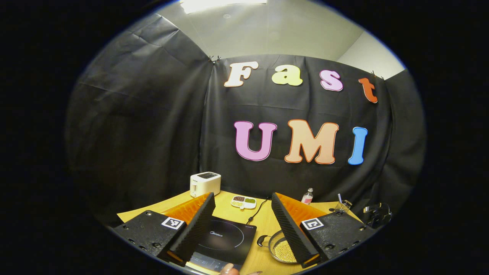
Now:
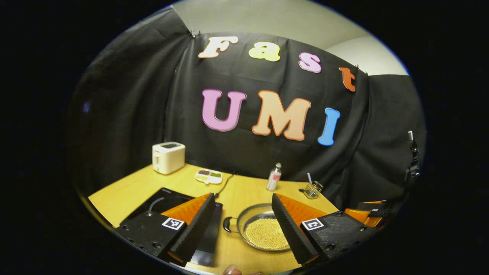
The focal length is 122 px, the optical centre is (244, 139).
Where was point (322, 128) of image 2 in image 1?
[351, 149]
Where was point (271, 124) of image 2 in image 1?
[302, 152]
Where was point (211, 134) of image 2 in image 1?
[246, 163]
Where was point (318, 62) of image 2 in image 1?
[338, 78]
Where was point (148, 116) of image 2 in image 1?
[182, 147]
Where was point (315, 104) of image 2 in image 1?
[342, 125]
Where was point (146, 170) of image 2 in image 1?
[183, 196]
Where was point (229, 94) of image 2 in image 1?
[260, 125]
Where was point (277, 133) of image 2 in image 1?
[308, 159]
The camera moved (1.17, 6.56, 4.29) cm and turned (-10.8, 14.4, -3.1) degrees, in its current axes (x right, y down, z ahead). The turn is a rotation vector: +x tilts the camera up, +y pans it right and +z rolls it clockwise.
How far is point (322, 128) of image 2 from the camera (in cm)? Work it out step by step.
Match in image 1: (351, 149)
Lens distortion: too large to triangulate
Depth by eye ≈ 74.4 cm
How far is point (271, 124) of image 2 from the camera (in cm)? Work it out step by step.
Match in image 1: (302, 152)
Lens distortion: too large to triangulate
Depth by eye ≈ 76.3 cm
